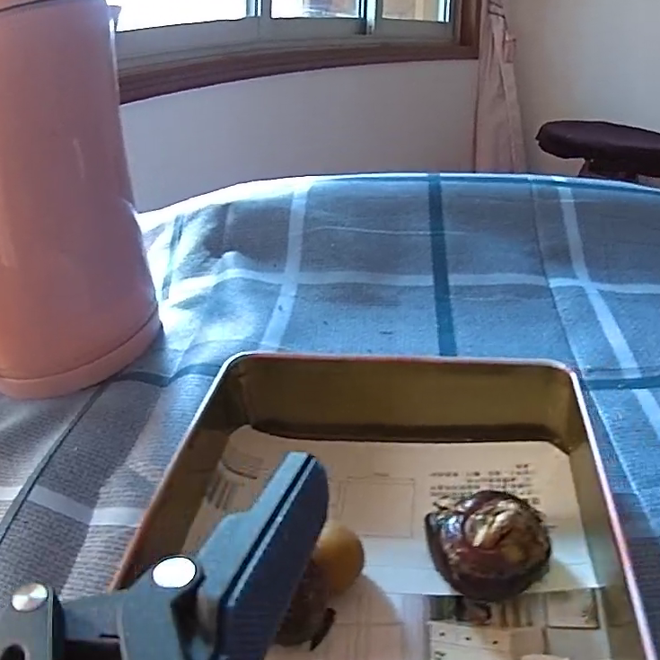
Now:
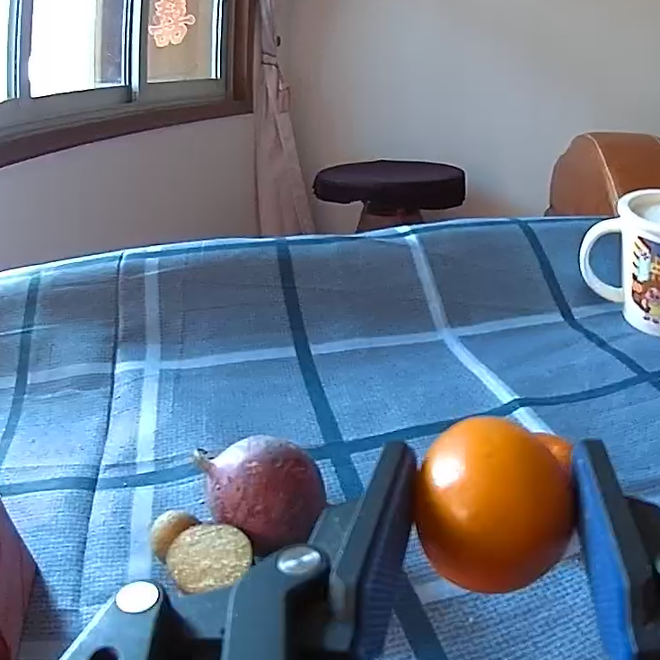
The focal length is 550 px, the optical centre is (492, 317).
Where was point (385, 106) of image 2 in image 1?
[607, 69]
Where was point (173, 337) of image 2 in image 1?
[598, 262]
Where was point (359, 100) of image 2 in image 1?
[581, 60]
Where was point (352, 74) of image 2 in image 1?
[576, 34]
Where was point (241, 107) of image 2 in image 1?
[467, 52]
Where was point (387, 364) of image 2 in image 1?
out of view
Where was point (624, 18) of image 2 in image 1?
out of view
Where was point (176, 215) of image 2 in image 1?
[400, 148]
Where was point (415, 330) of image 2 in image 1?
out of view
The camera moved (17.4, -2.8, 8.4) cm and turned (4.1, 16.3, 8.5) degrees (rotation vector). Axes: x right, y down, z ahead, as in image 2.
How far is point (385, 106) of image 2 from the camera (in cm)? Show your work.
Match in image 1: (607, 69)
Lens distortion: too large to triangulate
Estimated depth ≈ 234.9 cm
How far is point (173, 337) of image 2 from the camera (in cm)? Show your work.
Match in image 1: (598, 262)
Lens distortion: too large to triangulate
Estimated depth ≈ 32.9 cm
